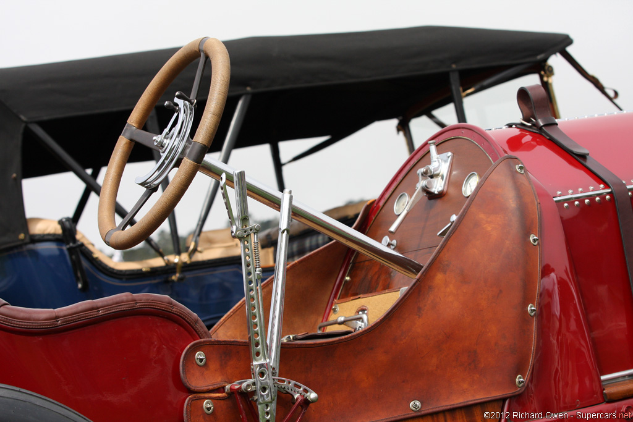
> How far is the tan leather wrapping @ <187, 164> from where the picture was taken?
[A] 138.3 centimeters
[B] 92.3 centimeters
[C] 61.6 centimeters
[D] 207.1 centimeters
[A]
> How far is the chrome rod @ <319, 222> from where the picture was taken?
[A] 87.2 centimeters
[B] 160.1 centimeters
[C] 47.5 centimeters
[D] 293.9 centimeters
[B]
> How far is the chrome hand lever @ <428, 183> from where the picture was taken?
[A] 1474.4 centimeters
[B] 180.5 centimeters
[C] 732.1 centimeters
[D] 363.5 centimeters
[B]
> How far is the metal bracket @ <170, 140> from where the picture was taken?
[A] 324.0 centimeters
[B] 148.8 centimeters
[B]
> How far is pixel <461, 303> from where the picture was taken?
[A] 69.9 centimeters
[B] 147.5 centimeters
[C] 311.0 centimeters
[B]
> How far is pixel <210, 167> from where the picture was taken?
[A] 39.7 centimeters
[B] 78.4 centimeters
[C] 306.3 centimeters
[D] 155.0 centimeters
[D]
